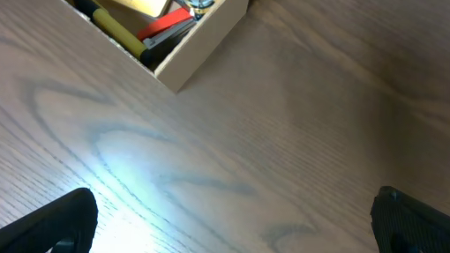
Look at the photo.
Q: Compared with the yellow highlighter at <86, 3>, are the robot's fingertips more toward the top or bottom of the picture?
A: The robot's fingertips are closer to the bottom edge than the yellow highlighter at <86, 3>.
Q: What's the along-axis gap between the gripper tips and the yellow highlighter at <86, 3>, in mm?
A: Approx. 273 mm.
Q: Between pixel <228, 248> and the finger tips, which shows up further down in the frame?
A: Pixel <228, 248> is further down in the frame.
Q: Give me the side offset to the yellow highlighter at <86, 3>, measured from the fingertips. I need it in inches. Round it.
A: 7 in to the left, more or less.
